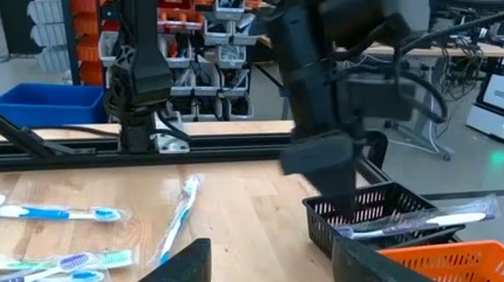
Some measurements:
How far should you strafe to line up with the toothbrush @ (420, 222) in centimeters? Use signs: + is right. 20.2
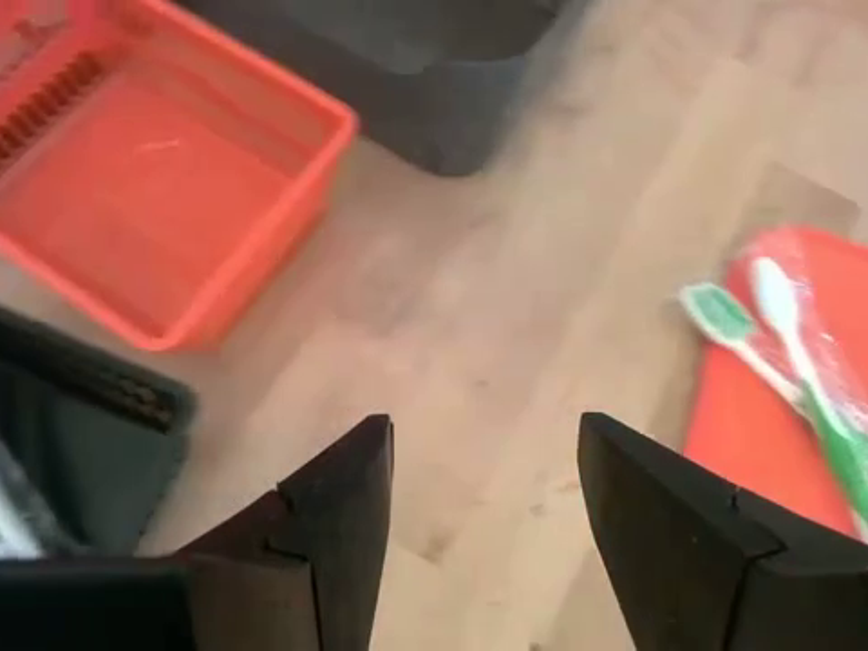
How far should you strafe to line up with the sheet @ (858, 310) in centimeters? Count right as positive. 18.5
